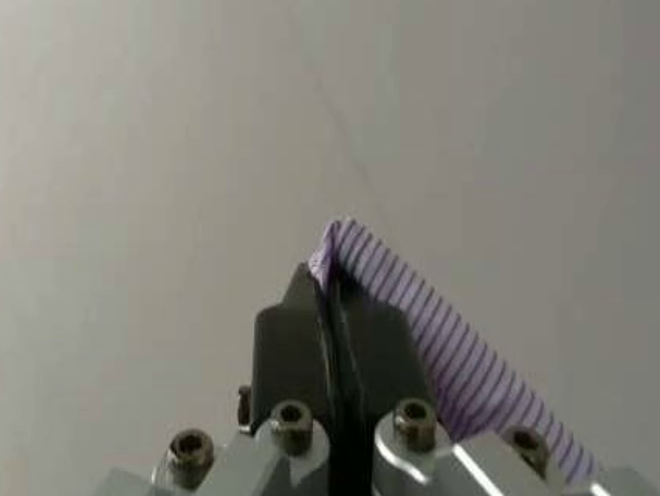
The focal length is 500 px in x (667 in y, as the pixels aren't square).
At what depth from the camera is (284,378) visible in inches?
4.23

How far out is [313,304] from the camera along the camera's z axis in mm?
129

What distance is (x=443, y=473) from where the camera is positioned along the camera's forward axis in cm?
8.3

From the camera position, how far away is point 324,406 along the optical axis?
4.02 inches

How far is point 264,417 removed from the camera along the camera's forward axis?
0.321 feet

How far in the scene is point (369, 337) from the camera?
11.9 centimetres

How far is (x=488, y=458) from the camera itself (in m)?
0.080

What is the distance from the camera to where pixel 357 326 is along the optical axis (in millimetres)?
122
